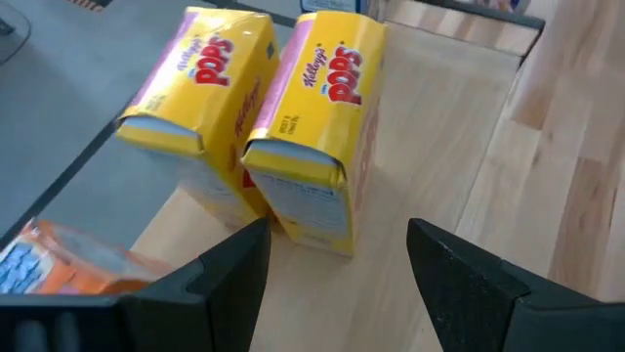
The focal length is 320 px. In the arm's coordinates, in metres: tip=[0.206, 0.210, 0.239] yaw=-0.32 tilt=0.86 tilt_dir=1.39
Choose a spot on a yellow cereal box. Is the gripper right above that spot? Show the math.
Yellow cereal box: at (307, 156)
Going straight down, the gripper lands at: (356, 286)
Offset right in the picture ≈ -0.010 m
Offset up in the picture ≈ 0.020 m
Picture right, in the arm's axes = (cos(yaw), sin(yaw)) = (cos(-0.32), sin(-0.32)) = (0.949, -0.315)
Picture up, in the arm's axes = (-sin(yaw), cos(yaw)) = (0.315, 0.949)
Move = offset right × picture right + offset up × picture up = -0.010 × (0.949, -0.315) + 0.020 × (0.315, 0.949) = (-0.003, 0.022) m
Goal = tip + move = (0.206, 0.210) + (-0.003, 0.022) = (0.203, 0.232) m
Distance to move = √((-0.003)² + 0.022²) = 0.022 m
Lined up (within 0.02 m)? 0.022 ≥ 0.02, so no
